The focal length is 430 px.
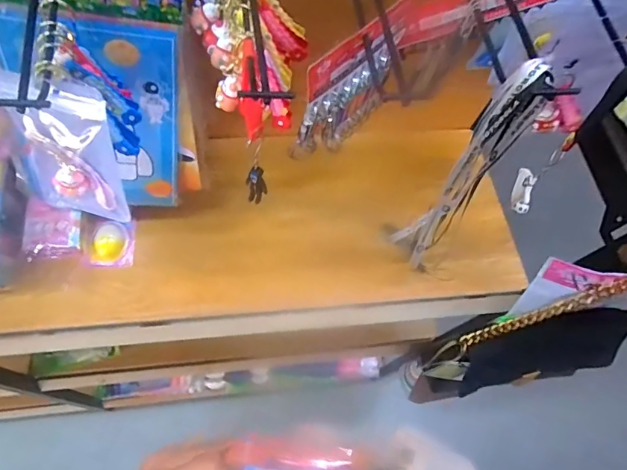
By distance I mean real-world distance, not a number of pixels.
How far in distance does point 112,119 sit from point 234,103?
0.12 metres

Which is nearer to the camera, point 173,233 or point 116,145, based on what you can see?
point 116,145

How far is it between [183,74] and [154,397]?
96.0cm

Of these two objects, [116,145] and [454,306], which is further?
[454,306]

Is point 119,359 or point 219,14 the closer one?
point 219,14

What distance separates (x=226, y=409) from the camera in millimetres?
1360

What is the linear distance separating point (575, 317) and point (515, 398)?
1679mm

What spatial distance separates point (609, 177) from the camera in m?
0.54

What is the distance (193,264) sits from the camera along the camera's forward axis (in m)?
0.65

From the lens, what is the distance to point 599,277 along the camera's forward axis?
0.54m

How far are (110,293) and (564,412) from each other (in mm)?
2217

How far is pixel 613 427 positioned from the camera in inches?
78.95

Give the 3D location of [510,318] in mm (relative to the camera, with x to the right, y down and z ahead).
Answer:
(266, 115, 615)

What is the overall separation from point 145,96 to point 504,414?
7.408 feet

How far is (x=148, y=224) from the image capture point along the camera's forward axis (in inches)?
25.52

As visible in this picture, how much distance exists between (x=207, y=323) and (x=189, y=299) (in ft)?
0.15

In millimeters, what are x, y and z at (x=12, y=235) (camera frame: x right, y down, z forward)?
(-432, 0, 584)

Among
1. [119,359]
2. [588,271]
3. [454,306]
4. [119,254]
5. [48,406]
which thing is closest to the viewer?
[588,271]

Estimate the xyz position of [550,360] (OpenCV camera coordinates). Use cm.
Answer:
(37.8, 20.3, 72.9)

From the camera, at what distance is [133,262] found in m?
0.63

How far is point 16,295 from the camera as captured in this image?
0.57 meters

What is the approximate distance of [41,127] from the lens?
0.37 m

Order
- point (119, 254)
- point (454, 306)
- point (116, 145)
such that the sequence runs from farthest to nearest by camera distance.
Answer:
1. point (454, 306)
2. point (119, 254)
3. point (116, 145)
